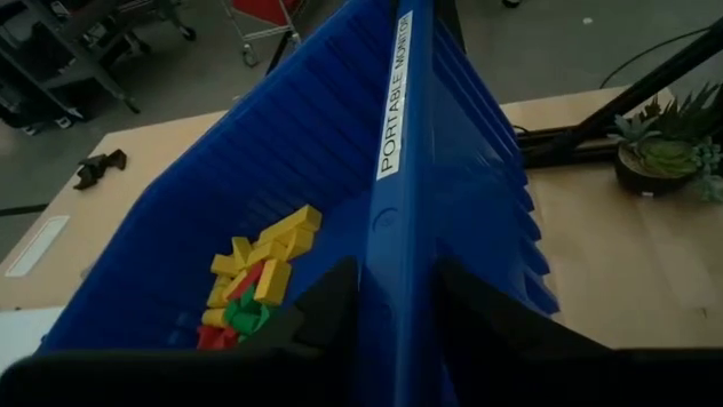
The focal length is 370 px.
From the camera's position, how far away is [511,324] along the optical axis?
0.065 meters

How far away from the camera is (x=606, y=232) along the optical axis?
537 mm

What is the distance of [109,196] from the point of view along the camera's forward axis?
1.037m

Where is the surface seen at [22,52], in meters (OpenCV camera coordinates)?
(-2.414, -1.078, 2.644)

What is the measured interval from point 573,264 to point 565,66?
5.457 feet

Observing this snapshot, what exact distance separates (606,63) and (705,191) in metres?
1.550

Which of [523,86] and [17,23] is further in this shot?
[17,23]

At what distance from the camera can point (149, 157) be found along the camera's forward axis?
111.6 centimetres

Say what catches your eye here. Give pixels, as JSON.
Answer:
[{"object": "white strip label", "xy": [392, 100]}, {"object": "large blue bin", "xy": [453, 170]}]

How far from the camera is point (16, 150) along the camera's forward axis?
10.850 ft

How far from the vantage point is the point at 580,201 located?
0.585 m

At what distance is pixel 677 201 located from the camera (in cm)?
53.6

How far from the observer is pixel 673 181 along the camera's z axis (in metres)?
0.511

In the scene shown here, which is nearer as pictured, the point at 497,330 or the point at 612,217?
the point at 497,330

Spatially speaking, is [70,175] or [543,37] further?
[70,175]

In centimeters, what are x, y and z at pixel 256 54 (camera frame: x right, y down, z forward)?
(-84.0, -119.8, 298.0)

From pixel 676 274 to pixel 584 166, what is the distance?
0.222m

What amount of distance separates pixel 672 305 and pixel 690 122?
25.9cm
